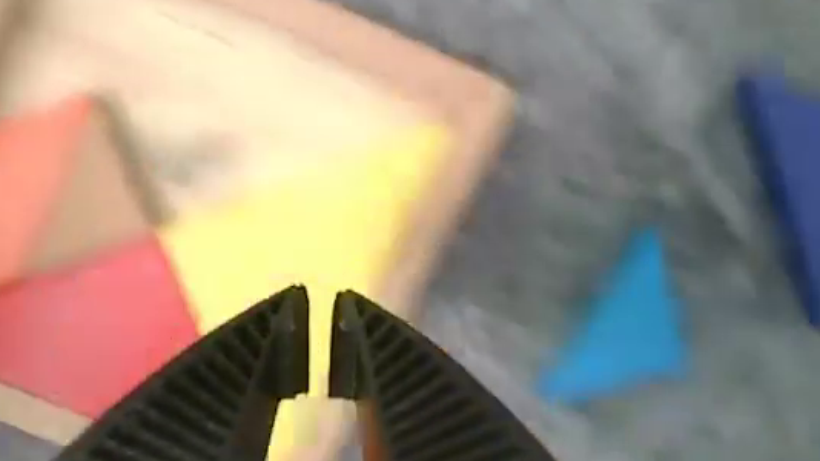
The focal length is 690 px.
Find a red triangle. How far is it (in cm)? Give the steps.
Position in the image: (74, 337)
Opposite edges: (24, 281), (67, 408)
Size in pixels = √((67 - 24)² + (408 - 281)²) = 134 px
Actual size ≈ 3.2 cm
Depth = focal length × actual size / size in pixels = 690 × 3.2 / 134 = 16.5 cm
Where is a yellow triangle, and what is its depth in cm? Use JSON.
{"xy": [323, 229], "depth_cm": 15.9}
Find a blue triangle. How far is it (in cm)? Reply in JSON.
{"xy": [627, 344], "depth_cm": 16.3}
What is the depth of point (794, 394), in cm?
17.2
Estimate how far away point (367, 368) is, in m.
0.11
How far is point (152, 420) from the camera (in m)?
0.09
